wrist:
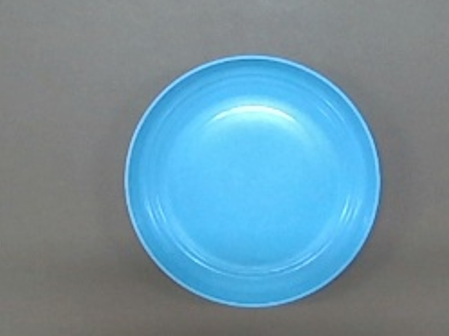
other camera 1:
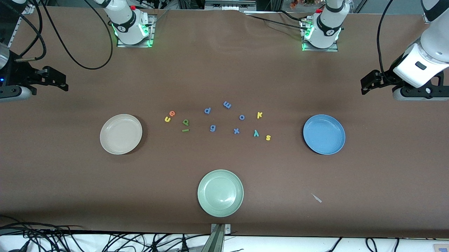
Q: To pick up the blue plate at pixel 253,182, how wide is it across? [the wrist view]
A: 199 millimeters
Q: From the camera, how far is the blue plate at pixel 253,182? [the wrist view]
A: 563 millimeters
